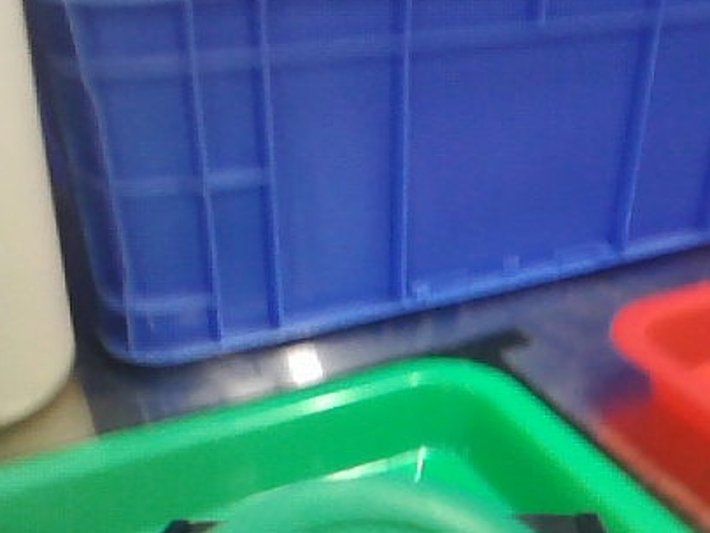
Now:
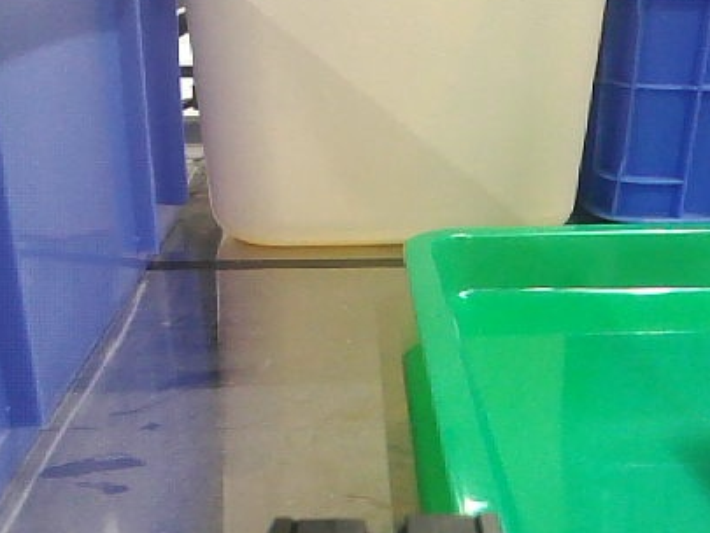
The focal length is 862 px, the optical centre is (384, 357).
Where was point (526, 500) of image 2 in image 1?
out of view
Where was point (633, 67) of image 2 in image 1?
[106, 165]
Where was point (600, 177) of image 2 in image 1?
[106, 300]
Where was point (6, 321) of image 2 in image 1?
out of view
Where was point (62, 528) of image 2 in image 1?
out of view
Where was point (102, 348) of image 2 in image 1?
out of view
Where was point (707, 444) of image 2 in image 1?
out of view
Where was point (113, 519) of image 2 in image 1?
out of view
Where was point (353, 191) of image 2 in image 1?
out of view
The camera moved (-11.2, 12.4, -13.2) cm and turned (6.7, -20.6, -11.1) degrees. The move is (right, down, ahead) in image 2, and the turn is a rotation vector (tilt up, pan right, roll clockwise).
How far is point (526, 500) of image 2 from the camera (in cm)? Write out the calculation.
In image 1: out of view, so can't triangulate
Estimated depth: about 27.0 cm
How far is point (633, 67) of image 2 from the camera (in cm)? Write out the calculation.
In image 1: (106, 165)
Lens distortion: small
Without the rotation = (106, 165) rotated by (-6.7, 20.6, 11.1) degrees = (455, 257)
Parallax in y = 257 - 67 = 190 px
Pixels from centre = 257 - 357 = -100 px
Depth = (focal length * move down - pixels from centre * move ahead) / parallax = (862 * 12.4 - (-100) * (-13.2)) / 190 = (10688.8 - 1320) / 190 = 9368.8 / 190 = 49.3 cm
